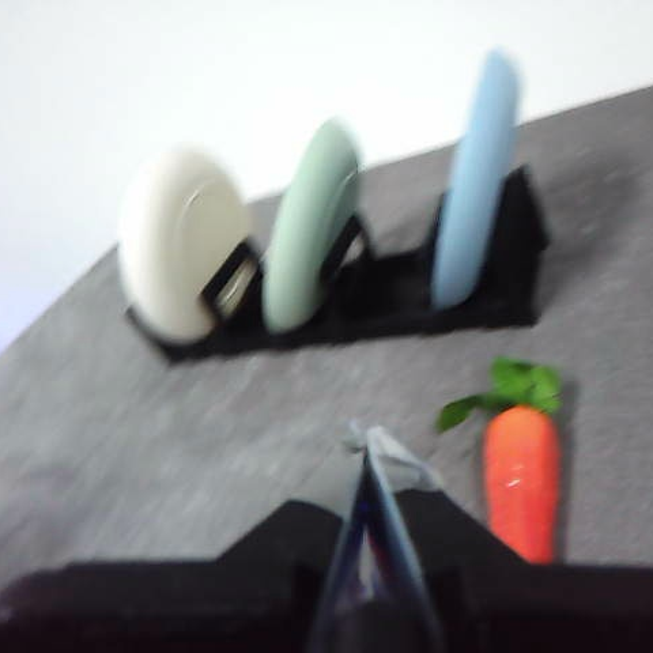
Q: How far across, left or right, is the carrot near (523,475) from the jaws? No need to be exact. Reply in plain English.
A: Roughly 3 in right for the carrot near (523,475).
Q: Compute the distance along the gripper's forward axis from the finger tips to the carrot near (523,475). No need to be exact. Reply in plain English.
A: About 7 in along the axis.
